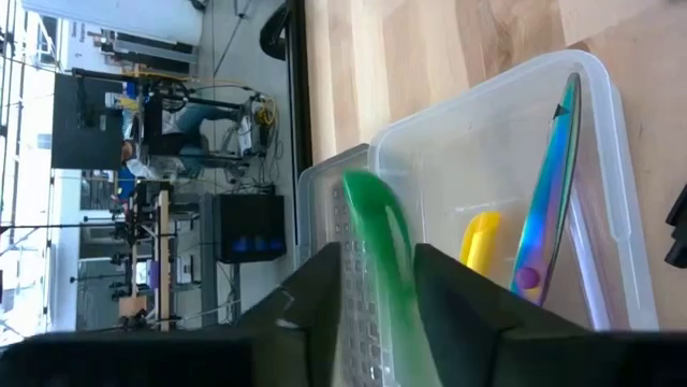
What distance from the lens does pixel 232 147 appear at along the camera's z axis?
3.270m

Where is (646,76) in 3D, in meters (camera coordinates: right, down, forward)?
(0.120, -0.048, 0.137)

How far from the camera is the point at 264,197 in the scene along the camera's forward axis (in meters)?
2.583

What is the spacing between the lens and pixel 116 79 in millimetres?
2465

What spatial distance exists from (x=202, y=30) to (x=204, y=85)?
59.63 inches

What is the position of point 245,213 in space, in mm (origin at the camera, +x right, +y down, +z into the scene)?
(-723, 117, 2486)

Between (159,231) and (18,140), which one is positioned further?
(18,140)

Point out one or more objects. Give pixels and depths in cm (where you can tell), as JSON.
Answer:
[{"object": "yellow pen", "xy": [478, 242], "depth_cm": 18.8}, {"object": "supply box", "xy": [601, 141], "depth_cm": 13.7}, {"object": "green pen", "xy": [378, 217]}, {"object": "scissors", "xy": [547, 187], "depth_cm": 15.3}]

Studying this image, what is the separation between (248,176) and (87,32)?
8.009 feet

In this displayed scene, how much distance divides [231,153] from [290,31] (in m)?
3.054

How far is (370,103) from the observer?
297 mm

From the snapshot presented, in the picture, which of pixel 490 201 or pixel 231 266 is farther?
pixel 231 266

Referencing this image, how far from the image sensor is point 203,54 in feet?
14.072

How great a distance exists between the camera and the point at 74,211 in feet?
11.410

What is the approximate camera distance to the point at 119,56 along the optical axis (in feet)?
12.399

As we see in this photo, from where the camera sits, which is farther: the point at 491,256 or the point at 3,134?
the point at 3,134

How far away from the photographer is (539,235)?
0.156m

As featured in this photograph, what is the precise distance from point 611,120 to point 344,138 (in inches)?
8.94
